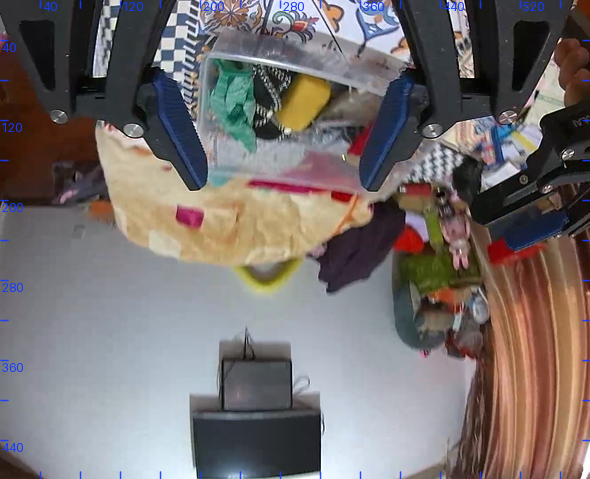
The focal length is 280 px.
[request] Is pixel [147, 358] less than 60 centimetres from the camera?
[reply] No.
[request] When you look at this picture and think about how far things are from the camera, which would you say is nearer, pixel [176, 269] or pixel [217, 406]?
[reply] Pixel [217, 406].
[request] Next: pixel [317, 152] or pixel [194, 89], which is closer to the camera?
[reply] Pixel [194, 89].
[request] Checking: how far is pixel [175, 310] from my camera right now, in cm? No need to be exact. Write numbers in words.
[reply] One hundred forty-five centimetres.
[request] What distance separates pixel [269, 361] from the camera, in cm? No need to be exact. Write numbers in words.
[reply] One hundred forty-two centimetres.
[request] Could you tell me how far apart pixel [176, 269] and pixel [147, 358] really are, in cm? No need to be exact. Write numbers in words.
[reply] Fifty-six centimetres.
